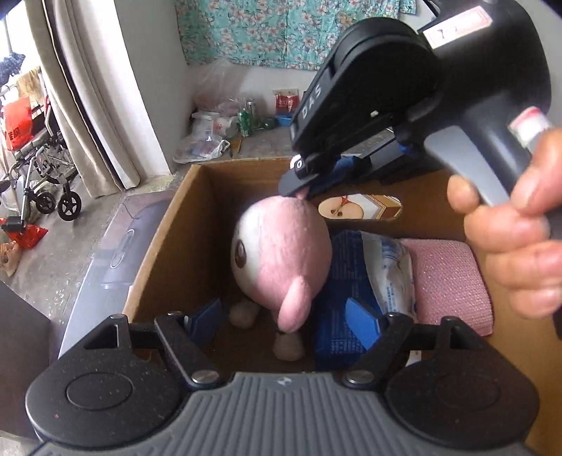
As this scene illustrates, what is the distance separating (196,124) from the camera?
1380 millimetres

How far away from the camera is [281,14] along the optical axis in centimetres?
105.5

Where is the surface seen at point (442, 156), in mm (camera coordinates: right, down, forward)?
(71, -37, 98)

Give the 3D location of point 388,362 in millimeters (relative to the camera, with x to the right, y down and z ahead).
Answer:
(30, 36, 66)

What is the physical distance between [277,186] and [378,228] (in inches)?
4.20

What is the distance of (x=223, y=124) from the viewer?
1.36 m

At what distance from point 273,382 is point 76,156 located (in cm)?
156.1

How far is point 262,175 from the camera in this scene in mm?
216

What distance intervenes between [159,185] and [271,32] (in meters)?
1.06

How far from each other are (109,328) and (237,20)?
1.61m

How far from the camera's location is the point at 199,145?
4.398 ft

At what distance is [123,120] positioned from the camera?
3.343 feet

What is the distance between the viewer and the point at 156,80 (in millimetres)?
1017

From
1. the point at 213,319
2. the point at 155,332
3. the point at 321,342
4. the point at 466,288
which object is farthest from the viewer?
the point at 466,288

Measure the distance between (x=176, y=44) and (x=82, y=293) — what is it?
4.843 feet

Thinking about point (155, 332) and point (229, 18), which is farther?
point (229, 18)

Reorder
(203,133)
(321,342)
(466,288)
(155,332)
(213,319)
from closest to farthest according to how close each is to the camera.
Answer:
(155,332), (213,319), (321,342), (466,288), (203,133)

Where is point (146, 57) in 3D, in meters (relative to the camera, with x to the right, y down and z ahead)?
(-0.655, -0.871, 0.900)

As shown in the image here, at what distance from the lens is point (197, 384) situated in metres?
0.06

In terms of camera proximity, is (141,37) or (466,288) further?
(141,37)

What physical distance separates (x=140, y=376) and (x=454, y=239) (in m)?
0.29

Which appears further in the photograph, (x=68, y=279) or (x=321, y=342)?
(x=68, y=279)

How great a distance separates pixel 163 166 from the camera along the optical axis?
125.4 centimetres
